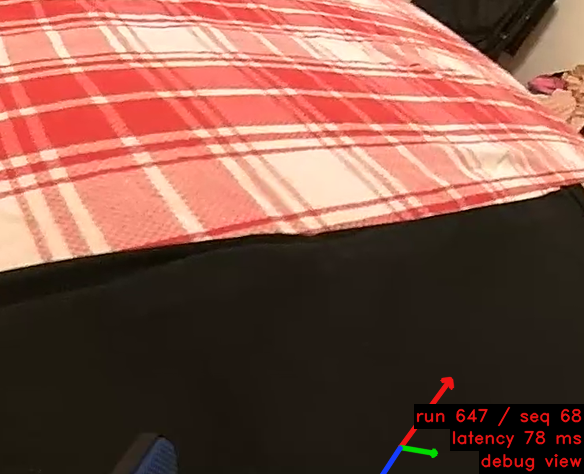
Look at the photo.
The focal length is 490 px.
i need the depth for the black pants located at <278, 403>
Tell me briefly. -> Roughly 14.9 centimetres.
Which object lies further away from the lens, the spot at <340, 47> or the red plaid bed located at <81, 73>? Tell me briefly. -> Looks like the spot at <340, 47>.
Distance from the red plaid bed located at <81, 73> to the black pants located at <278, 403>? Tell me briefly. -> Around 21.3 centimetres.
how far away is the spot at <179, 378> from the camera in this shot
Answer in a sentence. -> The camera is 14.4 centimetres from the spot at <179, 378>.
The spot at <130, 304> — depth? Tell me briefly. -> Depth: 15.7 centimetres.
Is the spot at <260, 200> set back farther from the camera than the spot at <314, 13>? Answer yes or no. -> no
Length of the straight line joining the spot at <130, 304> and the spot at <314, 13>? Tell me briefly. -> approx 39.5 centimetres
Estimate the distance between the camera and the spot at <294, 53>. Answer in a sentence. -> It's about 35.4 centimetres away.
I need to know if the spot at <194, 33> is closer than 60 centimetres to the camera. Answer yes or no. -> yes
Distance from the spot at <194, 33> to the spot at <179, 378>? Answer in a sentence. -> My estimate is 26.7 centimetres.
